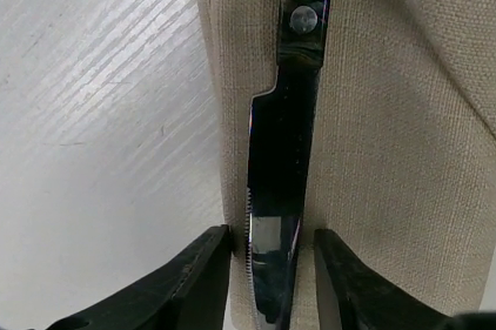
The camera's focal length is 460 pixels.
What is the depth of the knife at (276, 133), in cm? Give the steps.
Real span ≈ 1.6 cm
Endpoints: (249, 130), (311, 137)
Span in the image = √((311 - 249)² + (137 - 130)²) = 62 px
Depth = focal length · real span / span in the image = 460 · 1.6 / 62 = 11.9 cm
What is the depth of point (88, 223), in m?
0.169
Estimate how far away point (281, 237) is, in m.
0.126
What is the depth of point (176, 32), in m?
0.133
